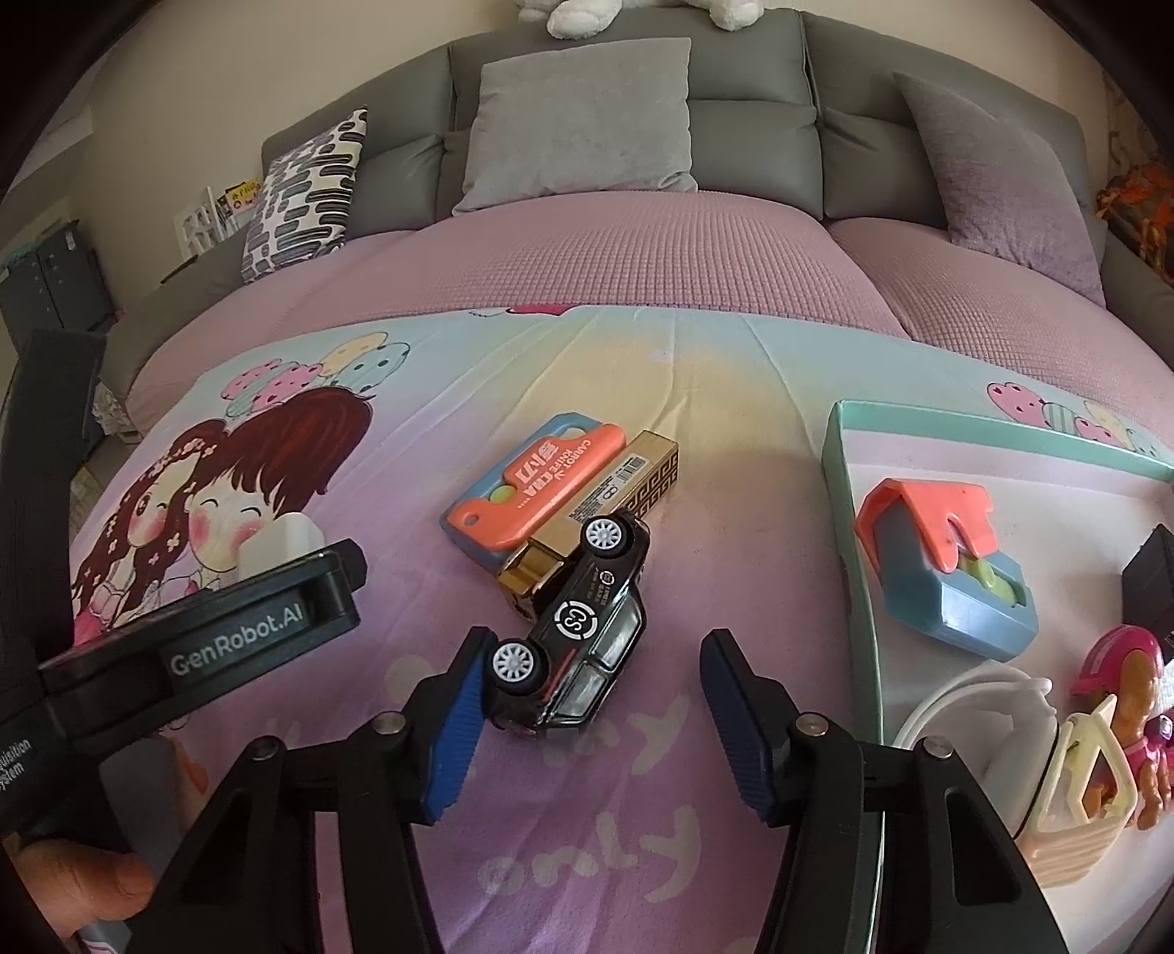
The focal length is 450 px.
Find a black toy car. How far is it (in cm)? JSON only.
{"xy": [548, 680], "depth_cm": 10.4}
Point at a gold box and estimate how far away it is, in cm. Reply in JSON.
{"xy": [642, 472], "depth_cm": 15.5}
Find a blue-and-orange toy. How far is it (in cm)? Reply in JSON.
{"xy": [927, 534], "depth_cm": 9.0}
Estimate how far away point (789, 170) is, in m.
0.573
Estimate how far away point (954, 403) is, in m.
0.184
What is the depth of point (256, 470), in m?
0.213
